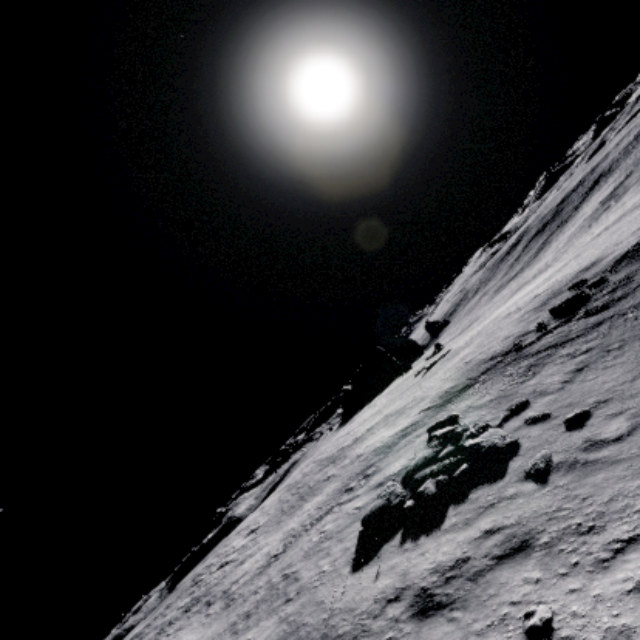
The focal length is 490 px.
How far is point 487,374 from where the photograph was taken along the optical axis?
73.6 feet

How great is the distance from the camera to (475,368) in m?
25.2

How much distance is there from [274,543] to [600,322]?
16.9m

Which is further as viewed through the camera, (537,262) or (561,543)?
(537,262)

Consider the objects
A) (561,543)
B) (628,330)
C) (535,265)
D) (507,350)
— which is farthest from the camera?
(535,265)

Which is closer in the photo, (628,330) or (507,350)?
(628,330)

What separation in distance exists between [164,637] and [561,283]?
26482mm

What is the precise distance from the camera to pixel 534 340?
2235 centimetres

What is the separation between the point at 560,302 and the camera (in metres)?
23.9

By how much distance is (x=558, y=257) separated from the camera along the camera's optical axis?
56.8m

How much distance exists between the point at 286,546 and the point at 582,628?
1544 centimetres

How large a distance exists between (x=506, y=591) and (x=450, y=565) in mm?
1977

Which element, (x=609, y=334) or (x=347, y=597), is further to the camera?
(x=609, y=334)

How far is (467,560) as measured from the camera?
9.96 meters

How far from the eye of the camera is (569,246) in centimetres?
5761

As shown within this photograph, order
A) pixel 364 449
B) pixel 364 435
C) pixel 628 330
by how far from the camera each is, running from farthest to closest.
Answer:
pixel 364 435
pixel 364 449
pixel 628 330

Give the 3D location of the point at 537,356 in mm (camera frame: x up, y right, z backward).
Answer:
(-1482, 9078, -19774)

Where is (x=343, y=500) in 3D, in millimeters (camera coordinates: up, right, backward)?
(-7011, 1100, -20330)

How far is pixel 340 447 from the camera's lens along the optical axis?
33974 mm

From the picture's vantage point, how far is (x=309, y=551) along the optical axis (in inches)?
671

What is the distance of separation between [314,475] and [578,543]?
24887 mm

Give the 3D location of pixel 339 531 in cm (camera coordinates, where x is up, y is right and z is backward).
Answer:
(-676, 76, -1682)

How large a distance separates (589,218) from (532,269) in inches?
454
